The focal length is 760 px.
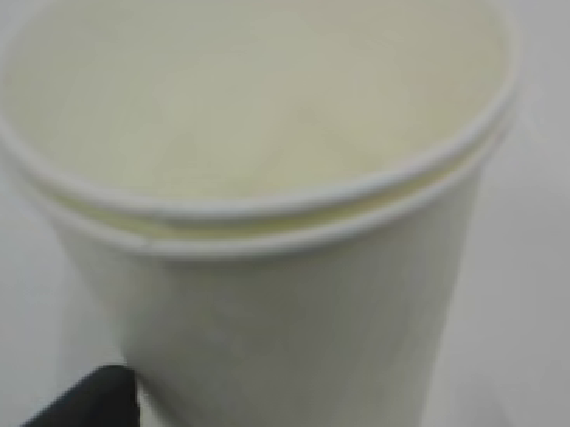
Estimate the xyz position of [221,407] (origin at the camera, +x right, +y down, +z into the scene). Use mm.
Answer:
(-9, 28, 112)

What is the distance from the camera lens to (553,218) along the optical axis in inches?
8.00

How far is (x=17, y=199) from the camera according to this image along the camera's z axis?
0.736ft

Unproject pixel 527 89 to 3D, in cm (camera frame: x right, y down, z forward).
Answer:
(8.2, -4.2, 25.3)

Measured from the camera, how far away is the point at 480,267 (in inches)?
7.53

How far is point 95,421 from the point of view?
98 mm

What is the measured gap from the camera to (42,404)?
17.0 centimetres

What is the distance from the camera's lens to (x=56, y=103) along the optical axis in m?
0.117

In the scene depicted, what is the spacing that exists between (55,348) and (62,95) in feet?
0.269

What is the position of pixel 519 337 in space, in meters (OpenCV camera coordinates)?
(0.054, 0.029, 0.173)

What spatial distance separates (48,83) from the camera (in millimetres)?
116

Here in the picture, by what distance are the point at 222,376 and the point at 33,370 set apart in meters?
0.086

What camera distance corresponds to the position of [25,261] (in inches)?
8.04

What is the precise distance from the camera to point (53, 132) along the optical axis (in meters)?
0.116
